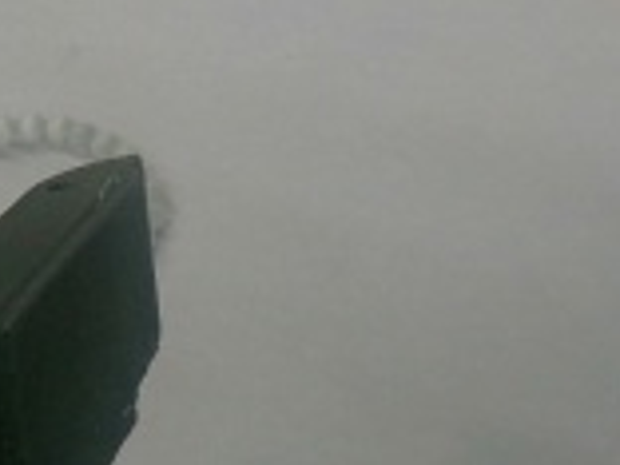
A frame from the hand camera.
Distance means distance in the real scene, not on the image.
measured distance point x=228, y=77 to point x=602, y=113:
8.5 cm
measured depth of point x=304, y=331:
16.1 cm
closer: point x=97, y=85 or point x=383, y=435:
Point x=383, y=435
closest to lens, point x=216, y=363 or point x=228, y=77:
Point x=216, y=363
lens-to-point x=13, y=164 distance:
19.1 cm
